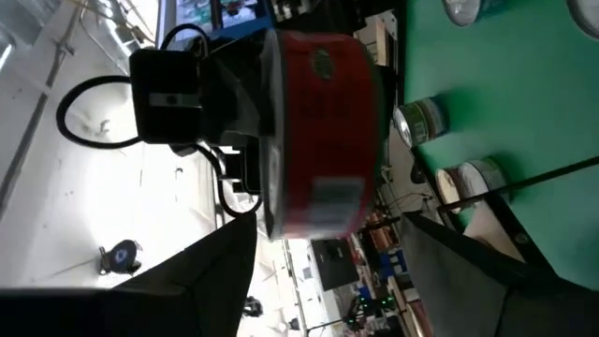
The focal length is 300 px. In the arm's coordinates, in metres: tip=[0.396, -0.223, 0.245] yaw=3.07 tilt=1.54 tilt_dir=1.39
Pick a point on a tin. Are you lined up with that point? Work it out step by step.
Tin: pixel (318, 131)
Going straight down, the gripper lands at: (330, 224)
Error right in the image ~ -0.034 m
Error up in the image ~ 0.011 m
Image right, in the arm's axes = (cos(yaw), sin(yaw)) = (cos(3.07), sin(3.07)) = (-0.997, 0.072)
Image up, in the arm's axes = (-sin(yaw), cos(yaw)) = (-0.072, -0.997)
Move = error right * image right + error up * image up = -0.034 * (-0.997, 0.072) + 0.011 * (-0.072, -0.997) = (0.033, -0.013) m
Goal = tip + move = (0.396, -0.223) + (0.033, -0.013) = (0.429, -0.236) m
Length of the move = sqrt(0.033**2 + (-0.013)**2) = 0.035 m
Lined up (within 0.02 m)? 0.035 >= 0.02, so no
